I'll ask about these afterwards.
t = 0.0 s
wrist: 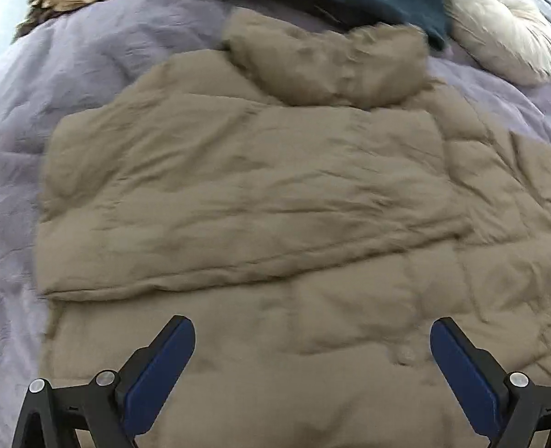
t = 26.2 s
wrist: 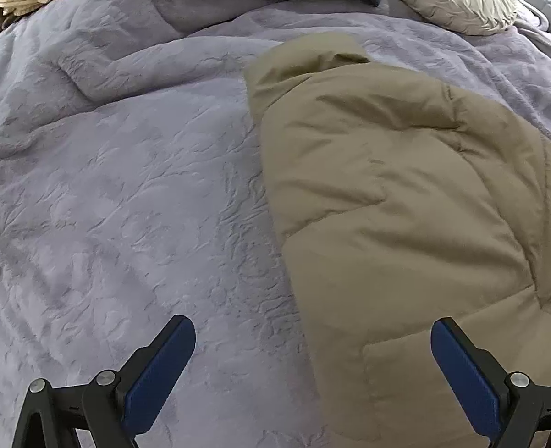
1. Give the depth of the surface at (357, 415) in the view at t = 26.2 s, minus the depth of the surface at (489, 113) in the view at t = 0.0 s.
-12.9 cm
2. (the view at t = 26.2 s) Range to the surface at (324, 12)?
36.1 cm
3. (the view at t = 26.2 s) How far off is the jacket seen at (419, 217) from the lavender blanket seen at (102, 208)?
27.0 cm
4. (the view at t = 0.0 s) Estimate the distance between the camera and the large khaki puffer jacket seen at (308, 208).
18.7 cm
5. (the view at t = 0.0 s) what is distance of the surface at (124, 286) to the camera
16.2 cm
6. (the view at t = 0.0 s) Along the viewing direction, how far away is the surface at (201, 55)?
23.3 cm
